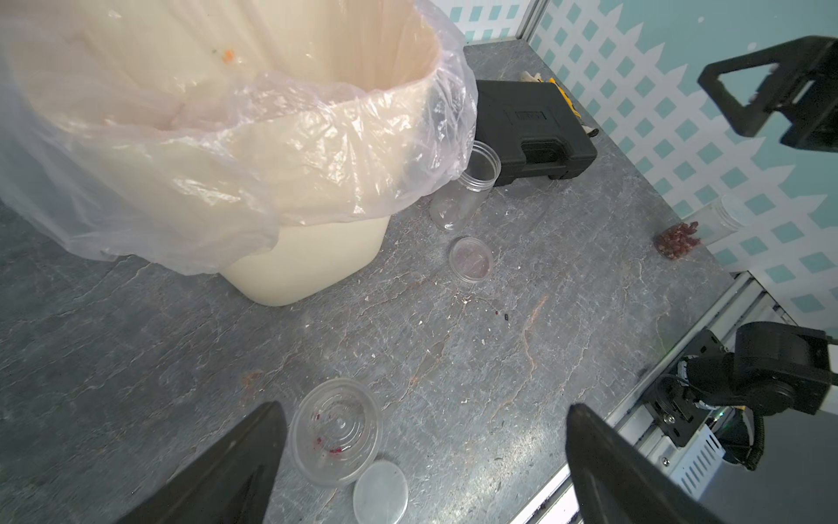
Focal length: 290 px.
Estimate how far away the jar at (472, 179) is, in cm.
39.6
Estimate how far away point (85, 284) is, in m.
0.315
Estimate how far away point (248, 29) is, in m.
0.264
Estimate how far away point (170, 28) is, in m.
0.231
